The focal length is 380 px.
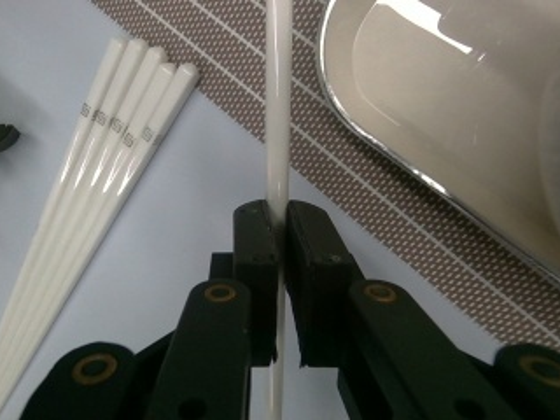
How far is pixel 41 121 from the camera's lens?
0.560 feet

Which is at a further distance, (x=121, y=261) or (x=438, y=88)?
(x=121, y=261)

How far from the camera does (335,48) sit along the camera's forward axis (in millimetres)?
118

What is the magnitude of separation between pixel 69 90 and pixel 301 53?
107 millimetres

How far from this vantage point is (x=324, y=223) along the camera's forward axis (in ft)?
0.291

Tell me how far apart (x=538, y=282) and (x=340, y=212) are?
6.5 cm

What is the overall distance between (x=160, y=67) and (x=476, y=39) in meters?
0.106

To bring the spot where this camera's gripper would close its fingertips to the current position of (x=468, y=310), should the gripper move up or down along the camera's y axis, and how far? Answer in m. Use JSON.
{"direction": "down", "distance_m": 0.028}

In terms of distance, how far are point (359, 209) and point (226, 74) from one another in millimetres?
70

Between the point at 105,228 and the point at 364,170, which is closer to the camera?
the point at 364,170

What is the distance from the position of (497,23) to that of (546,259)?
68mm

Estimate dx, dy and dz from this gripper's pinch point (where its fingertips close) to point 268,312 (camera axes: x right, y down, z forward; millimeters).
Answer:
(-1, 14, -36)

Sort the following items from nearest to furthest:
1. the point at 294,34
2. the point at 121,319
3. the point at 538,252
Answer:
1. the point at 538,252
2. the point at 294,34
3. the point at 121,319

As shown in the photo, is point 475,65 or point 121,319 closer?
point 475,65

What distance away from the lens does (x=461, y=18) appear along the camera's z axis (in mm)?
117

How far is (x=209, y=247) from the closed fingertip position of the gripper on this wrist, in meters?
0.053

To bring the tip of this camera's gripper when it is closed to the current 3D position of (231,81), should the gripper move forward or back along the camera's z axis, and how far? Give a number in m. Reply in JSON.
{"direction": "forward", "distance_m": 0.029}

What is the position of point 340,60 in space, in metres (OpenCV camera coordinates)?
(0.019, -0.047, 0.121)

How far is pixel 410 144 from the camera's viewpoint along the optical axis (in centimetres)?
12.3

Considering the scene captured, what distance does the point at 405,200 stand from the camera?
133 mm

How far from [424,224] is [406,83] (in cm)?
4.7

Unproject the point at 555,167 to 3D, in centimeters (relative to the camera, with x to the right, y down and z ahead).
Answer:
(5.0, -0.8, 7.4)

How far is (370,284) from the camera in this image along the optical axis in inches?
2.95

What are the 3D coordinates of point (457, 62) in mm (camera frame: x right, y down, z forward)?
(53, -45, 119)

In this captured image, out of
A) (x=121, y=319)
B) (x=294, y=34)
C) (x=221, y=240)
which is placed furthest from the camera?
(x=121, y=319)

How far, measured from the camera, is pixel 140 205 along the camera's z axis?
16.3 centimetres

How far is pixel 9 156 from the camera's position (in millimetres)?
180
